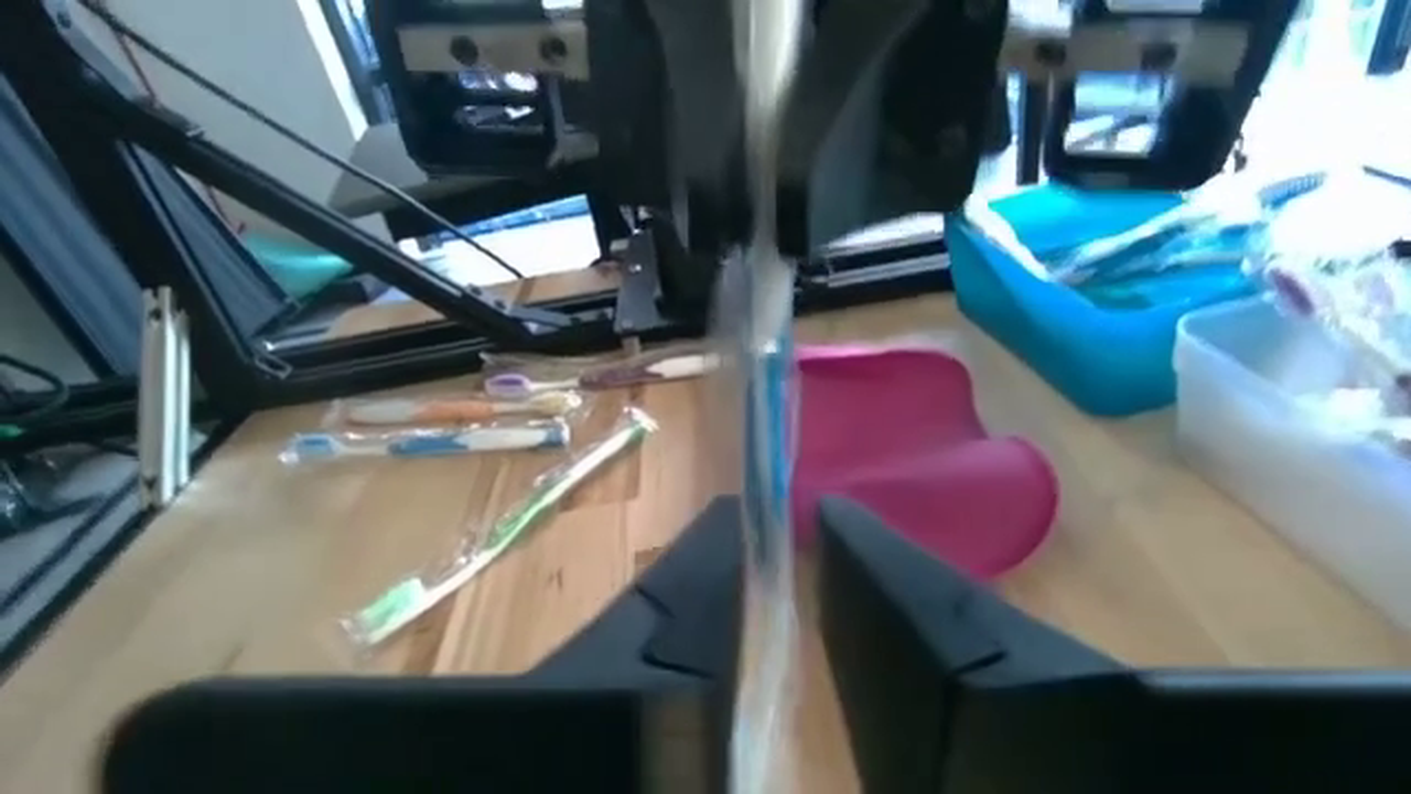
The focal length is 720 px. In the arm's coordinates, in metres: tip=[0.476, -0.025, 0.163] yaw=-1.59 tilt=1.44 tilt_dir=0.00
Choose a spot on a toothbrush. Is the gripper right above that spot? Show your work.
Toothbrush: pixel (512, 384)
Where the gripper would land: (788, 517)
Gap right in the image ≈ -0.178 m
Gap up in the image ≈ 0.349 m
Image right, in the arm's axes = (cos(yaw), sin(yaw)) = (cos(-1.59), sin(-1.59)) = (-0.019, -1.000)
Image up, in the arm's axes = (-sin(yaw), cos(yaw)) = (1.000, -0.019)
Move = gap right * image right + gap up * image up = -0.178 * (-0.019, -1.000) + 0.349 * (1.000, -0.019) = (0.352, 0.171) m
New position = tip + move = (0.476, -0.025) + (0.352, 0.171) = (0.828, 0.146) m
Length of the move = sqrt(0.352^2 + 0.171^2) = 0.391 m
Lined up (within 0.02 m)? 0.391 >= 0.02, so no
